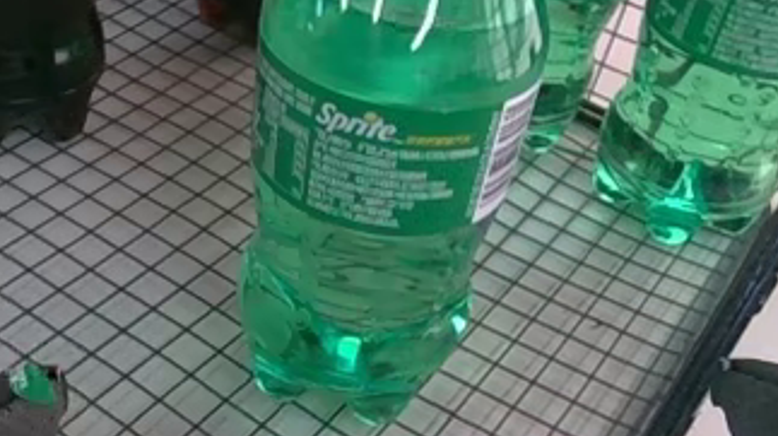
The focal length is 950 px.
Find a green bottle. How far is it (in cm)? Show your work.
Pixel: (391, 99)
Endpoints: (255, 76), (534, 99)
Span in the image = sqrt((534 - 255)^2 + (99 - 76)^2) = 280 px
Real span: about 6.0 cm
Distance = focal length * real span / span in the image = 950 * 6.0 / 280 = 20.4 cm
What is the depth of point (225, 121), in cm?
36.6
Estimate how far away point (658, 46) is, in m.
0.30
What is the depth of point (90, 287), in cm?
30.1
